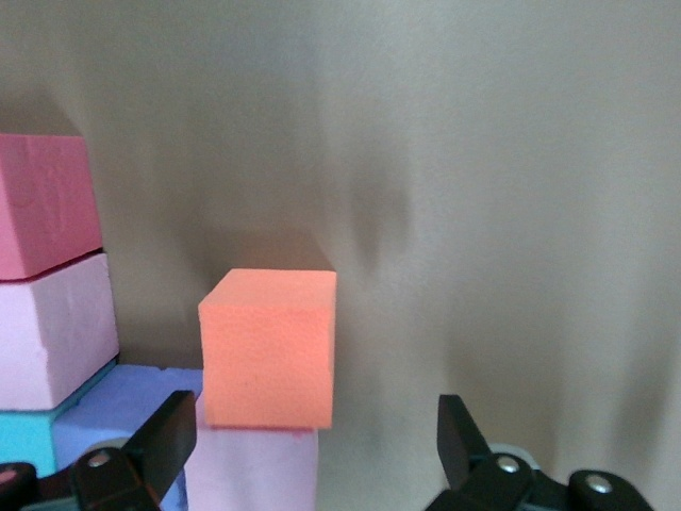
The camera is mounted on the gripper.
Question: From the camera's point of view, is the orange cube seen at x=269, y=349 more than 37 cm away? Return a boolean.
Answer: False

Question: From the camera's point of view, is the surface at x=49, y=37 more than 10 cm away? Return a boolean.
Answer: True

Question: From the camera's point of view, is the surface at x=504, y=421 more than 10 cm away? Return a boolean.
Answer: True

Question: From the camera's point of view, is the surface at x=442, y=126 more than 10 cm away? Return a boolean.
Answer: True

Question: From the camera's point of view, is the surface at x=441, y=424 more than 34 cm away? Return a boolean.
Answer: False

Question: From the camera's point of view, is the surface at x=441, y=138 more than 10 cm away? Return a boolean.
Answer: True

